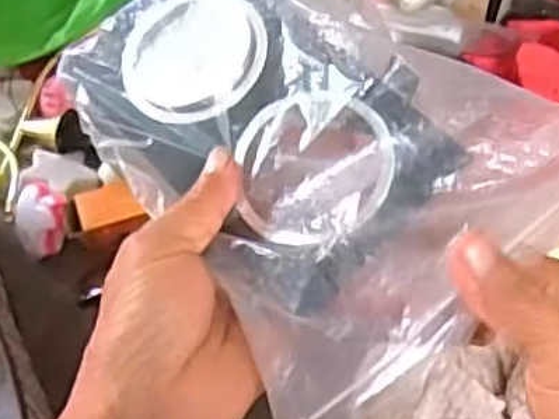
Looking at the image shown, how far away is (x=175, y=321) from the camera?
29.5 centimetres

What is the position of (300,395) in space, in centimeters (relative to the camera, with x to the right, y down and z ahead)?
(0.7, 6.3, 28.6)

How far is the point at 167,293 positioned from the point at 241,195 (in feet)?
0.173

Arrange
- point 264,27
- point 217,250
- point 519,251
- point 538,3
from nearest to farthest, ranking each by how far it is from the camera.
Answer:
point 519,251
point 217,250
point 264,27
point 538,3

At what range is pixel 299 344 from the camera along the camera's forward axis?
28.8cm

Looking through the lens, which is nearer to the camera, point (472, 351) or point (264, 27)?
point (472, 351)

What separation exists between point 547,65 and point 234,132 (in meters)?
0.698

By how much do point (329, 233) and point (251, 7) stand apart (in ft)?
0.392

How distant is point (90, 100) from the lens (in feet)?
1.193

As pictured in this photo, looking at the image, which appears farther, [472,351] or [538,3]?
[538,3]

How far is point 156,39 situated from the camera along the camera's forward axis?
0.369 meters

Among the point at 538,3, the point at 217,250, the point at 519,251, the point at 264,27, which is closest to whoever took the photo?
the point at 519,251

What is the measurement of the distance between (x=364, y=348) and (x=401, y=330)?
0.014 metres

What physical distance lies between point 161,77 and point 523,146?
159mm

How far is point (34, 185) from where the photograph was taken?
2.921 ft

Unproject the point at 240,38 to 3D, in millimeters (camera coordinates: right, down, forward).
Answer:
(-17, -74, 357)

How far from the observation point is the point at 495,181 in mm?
292

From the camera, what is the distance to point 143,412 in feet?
0.944

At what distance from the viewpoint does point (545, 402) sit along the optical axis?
25.9 centimetres

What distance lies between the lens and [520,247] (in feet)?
0.903

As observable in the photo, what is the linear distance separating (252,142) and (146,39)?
0.075 m

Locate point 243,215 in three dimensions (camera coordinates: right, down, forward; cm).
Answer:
(-1.4, 0.2, 32.6)

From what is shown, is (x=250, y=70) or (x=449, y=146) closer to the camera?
(x=449, y=146)
